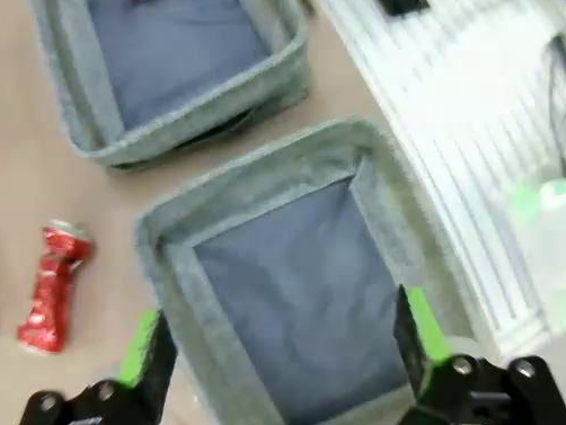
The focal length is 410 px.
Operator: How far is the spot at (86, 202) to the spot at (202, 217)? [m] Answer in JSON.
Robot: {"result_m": 0.130}
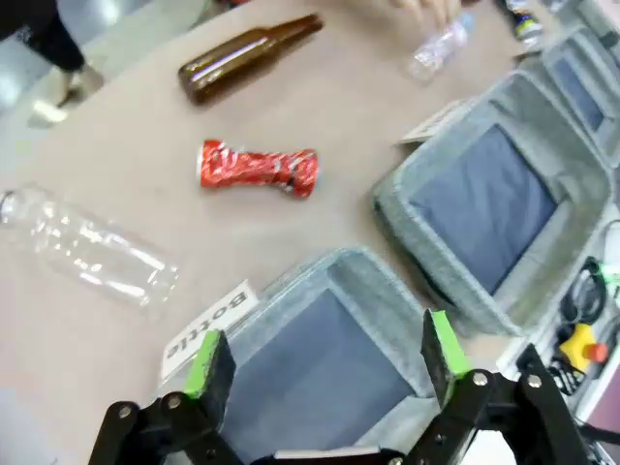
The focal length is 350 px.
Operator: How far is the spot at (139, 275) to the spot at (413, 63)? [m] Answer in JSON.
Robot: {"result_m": 0.459}
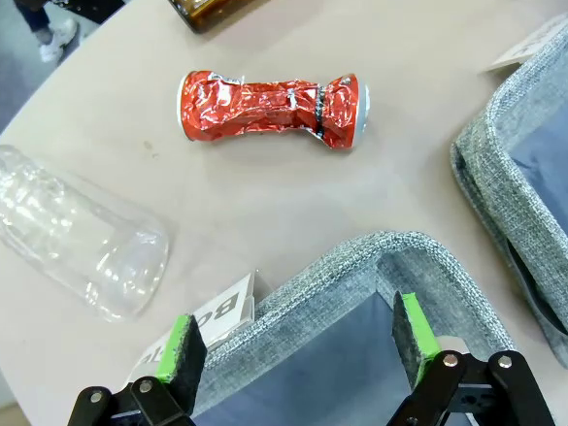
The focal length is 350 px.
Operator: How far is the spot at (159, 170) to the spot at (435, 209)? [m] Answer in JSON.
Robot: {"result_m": 0.216}
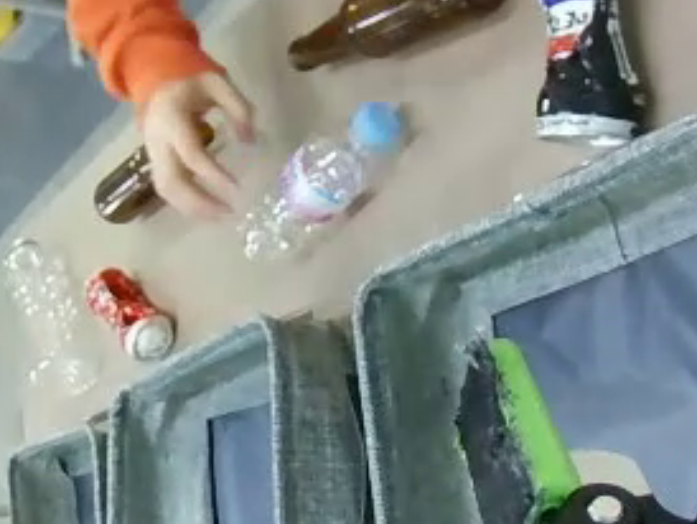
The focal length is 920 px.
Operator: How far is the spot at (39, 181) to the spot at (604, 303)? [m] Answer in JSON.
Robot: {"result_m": 3.145}
